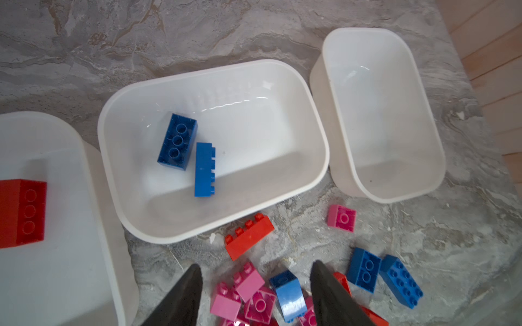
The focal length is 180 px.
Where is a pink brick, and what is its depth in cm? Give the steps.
Position in the image: (341, 215)
Edges: (328, 213), (355, 221)
Size in pixels = √((355 - 328)² + (221 - 213)²) = 28 px
Physical size ≈ 4.0 cm
Distance from the camera = focal length · physical size / size in pixels = 180 · 4.0 / 28 = 25.7 cm
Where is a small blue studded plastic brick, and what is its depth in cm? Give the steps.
Position in the image: (394, 273)
Edges: (390, 288), (410, 274)
Size in pixels = √((410 - 390)² + (288 - 274)²) = 24 px
Physical size ≈ 3.5 cm
Distance from the camera = focal length · physical size / size in pixels = 180 · 3.5 / 24 = 26.2 cm
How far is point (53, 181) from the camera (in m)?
0.219
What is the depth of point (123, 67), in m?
0.262
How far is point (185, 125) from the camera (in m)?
0.247
